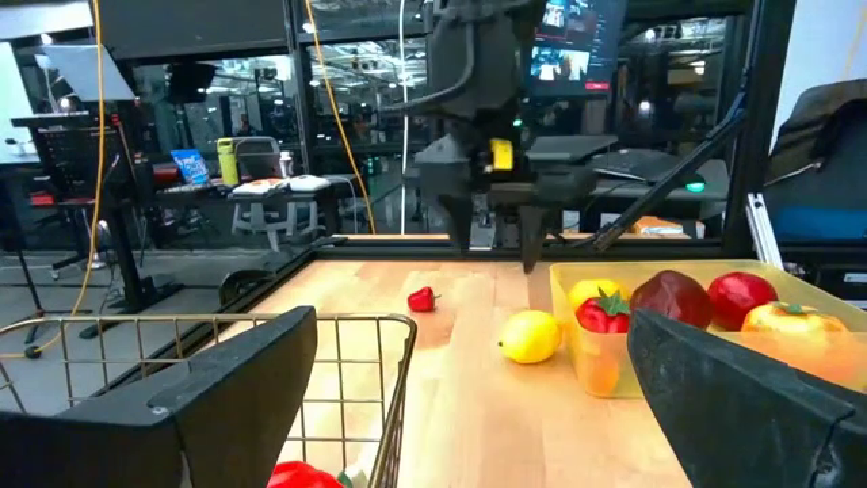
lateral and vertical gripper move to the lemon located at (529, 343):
Right: 0.081 metres; down: 0.186 metres.
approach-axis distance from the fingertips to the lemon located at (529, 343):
0.287 metres.
